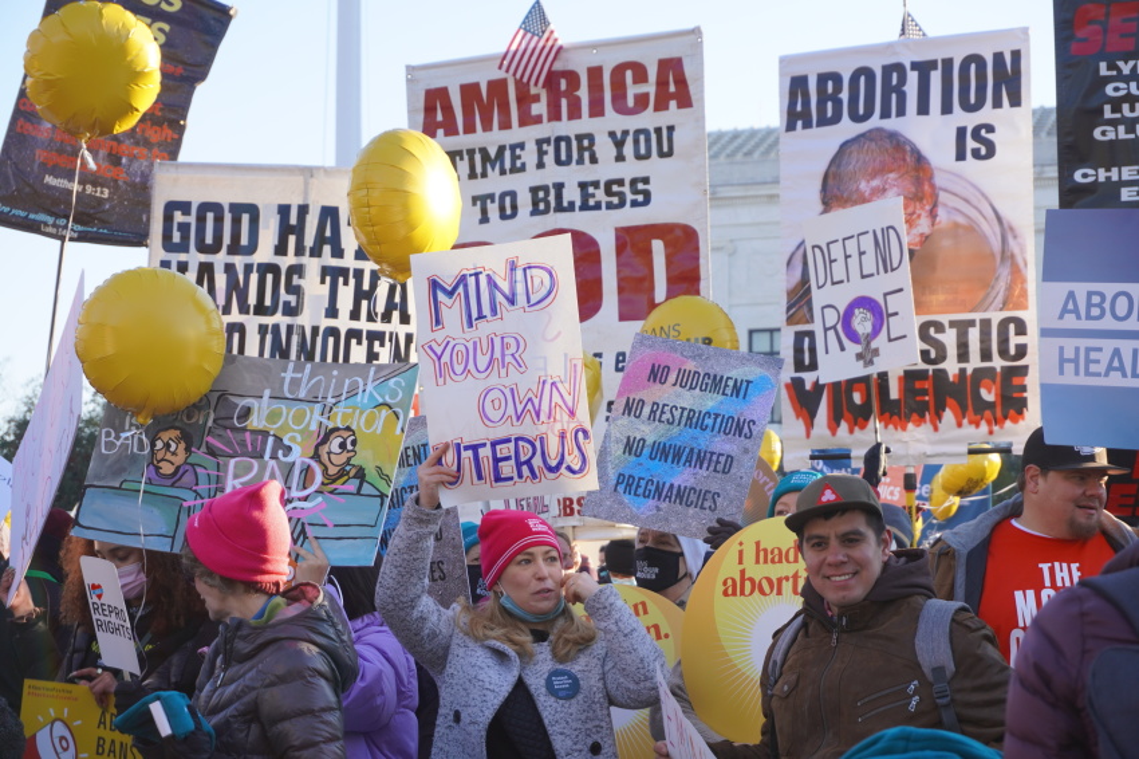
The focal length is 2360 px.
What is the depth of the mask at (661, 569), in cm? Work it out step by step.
Edge pixels: (634, 556), (683, 556)
Physical size ~ 12.7 cm
Size in the image = 683 - 634 = 49 px
Distance = focal length * physical size / size in the image = 2360 * 12.7 / 49 = 611.7 cm
